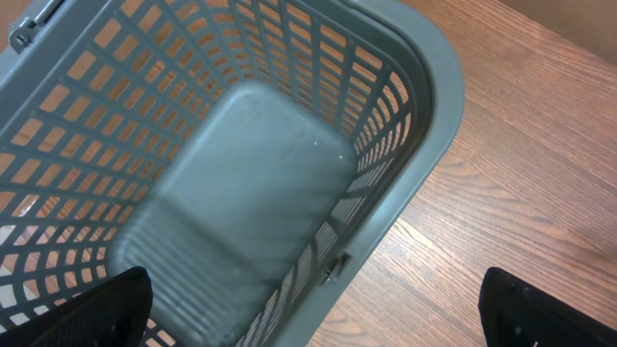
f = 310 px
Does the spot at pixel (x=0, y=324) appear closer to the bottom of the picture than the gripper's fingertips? Yes.
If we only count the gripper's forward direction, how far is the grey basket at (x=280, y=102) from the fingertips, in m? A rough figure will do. About 0.40 metres.
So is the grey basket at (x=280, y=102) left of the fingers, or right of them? Left.
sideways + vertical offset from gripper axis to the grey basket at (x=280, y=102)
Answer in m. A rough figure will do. Left 0.05 metres / down 0.04 metres.
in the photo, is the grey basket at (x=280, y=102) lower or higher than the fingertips Higher.
